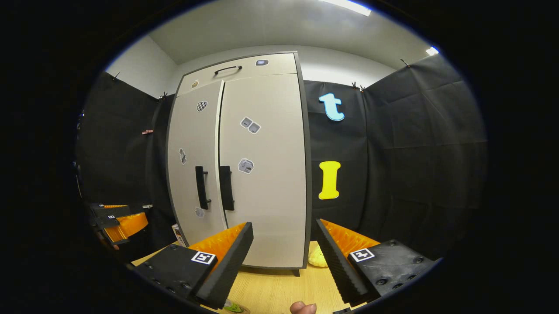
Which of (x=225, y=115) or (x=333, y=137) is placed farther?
(x=333, y=137)

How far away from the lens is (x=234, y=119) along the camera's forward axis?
387mm

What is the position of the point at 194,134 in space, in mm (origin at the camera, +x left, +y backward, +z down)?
(271, -375, -92)

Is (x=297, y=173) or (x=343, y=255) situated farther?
(x=297, y=173)

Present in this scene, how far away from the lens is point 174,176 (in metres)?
0.384

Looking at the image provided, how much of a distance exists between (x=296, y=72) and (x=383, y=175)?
0.942 m

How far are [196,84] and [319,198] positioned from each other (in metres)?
1.089

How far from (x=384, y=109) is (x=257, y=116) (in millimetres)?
981

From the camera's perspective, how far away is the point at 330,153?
1004mm

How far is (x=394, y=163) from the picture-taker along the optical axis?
2.362ft

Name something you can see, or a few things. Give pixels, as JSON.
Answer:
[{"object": "booth wall", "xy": [414, 152]}]

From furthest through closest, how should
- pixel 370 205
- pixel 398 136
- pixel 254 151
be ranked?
pixel 370 205, pixel 398 136, pixel 254 151

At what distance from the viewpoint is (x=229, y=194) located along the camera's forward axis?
37.2cm

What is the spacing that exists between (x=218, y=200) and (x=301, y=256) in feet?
1.200

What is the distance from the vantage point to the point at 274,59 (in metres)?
0.410

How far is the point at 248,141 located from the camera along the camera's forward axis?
15.21 inches

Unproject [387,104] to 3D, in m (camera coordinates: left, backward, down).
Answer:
(-0.792, -0.732, -0.466)

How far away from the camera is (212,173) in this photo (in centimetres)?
36.8
